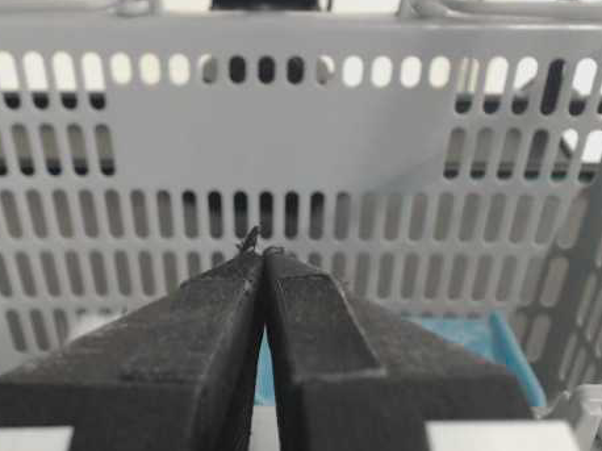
### For the log: distance between the surface at column 295, row 212 and the surface at column 293, row 154?
1. 3.4 centimeters
2. 5.0 centimeters
2

### From where this photo was taken, how far away is the surface at column 400, row 92?
1. 22.8 centimeters
2. 230.2 centimeters
3. 106.5 centimeters
4. 49.3 centimeters
4

### Need depth of the surface at column 293, row 154 from the camera.
1. 245.5 centimeters
2. 537.4 centimeters
3. 112.1 centimeters
4. 51.2 centimeters
4

### How far back from the lens is the surface at column 426, row 301?
1. 543.3 centimeters
2. 57.0 centimeters
3. 120.8 centimeters
4. 256.2 centimeters
2

